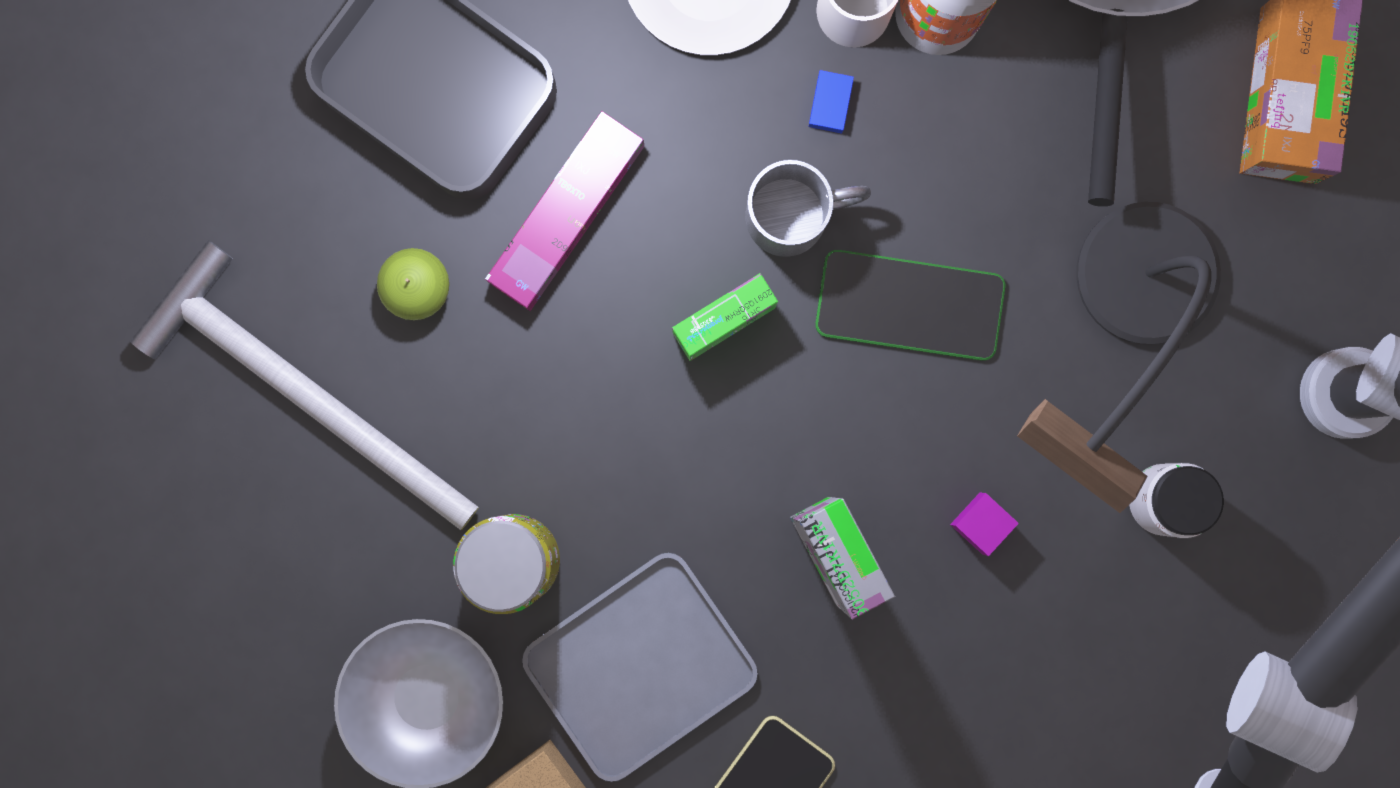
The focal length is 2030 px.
- the bowl at [418, 703] → the box at [725, 317] length (feet): 1.4
- range the jar at [506, 563] to point [810, 777] (feet): 1.1
- straight-line distance point [688, 130] to point [482, 46] (feet): 0.6
- point [972, 562] z distance from camera (feet): 5.8
- depth reading for the box at [725, 317] (feet): 5.6
- distance camera to the bowl at [418, 703] (feet): 5.8
- point [688, 130] camera range (feet): 5.8
- measured depth of the jar at [506, 563] (feet): 5.3
